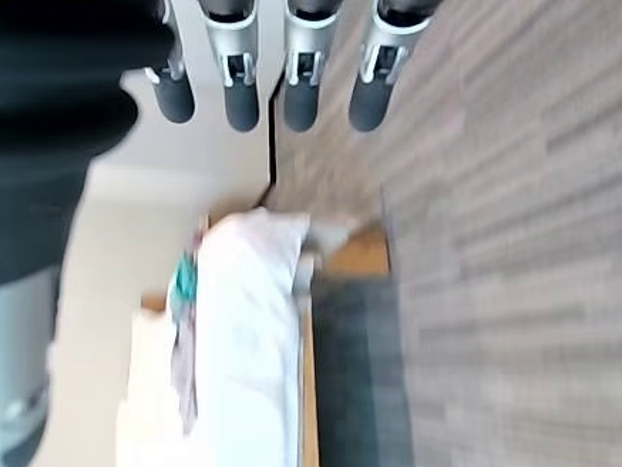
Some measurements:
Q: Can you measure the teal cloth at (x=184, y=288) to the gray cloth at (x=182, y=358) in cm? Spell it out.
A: Twenty-one centimetres
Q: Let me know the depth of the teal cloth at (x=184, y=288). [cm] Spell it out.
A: One hundred thirty-five centimetres
